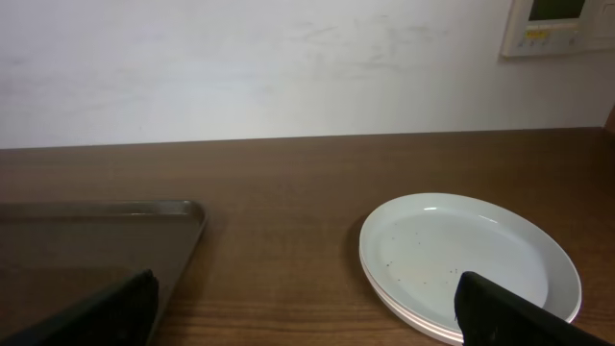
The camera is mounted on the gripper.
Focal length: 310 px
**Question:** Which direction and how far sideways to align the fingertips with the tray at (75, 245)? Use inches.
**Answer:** left 10.8 inches

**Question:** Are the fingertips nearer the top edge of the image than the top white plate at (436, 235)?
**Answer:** no

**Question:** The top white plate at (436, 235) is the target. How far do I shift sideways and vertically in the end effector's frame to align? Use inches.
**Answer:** right 5.7 inches / down 5.3 inches

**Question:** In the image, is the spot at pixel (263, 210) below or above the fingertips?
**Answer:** above

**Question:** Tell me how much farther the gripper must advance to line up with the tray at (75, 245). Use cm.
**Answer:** approx. 22.4 centimeters

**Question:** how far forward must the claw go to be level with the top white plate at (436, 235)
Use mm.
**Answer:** approx. 212 millimeters

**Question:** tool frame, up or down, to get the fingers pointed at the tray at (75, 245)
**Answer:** down

